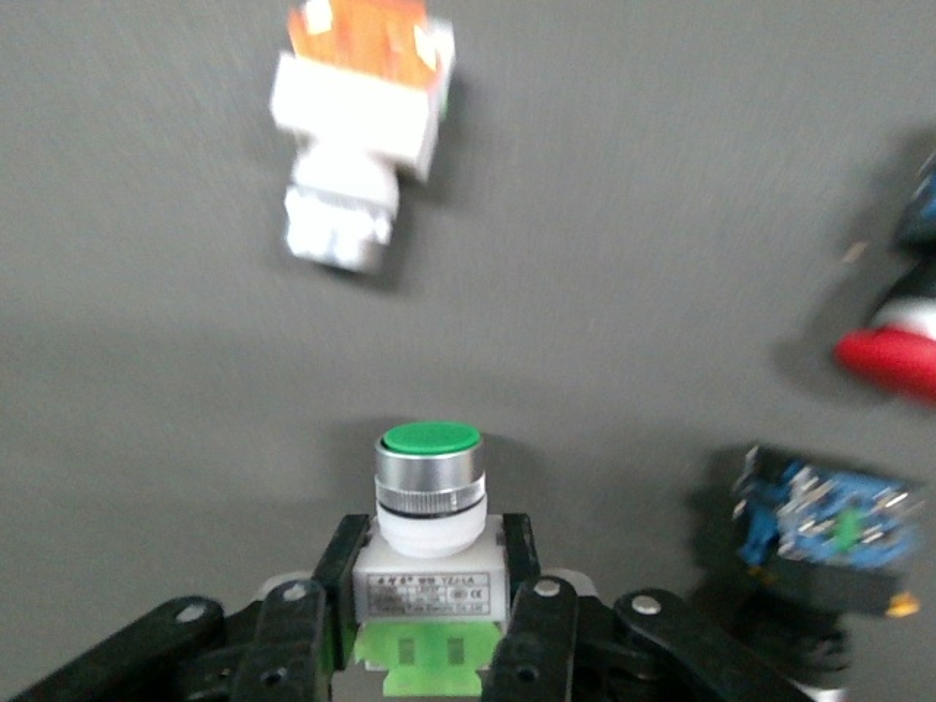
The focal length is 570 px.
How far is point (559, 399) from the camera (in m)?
0.173
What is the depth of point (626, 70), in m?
0.160
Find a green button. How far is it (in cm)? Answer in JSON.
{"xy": [420, 438], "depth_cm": 14.7}
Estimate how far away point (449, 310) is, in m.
0.170
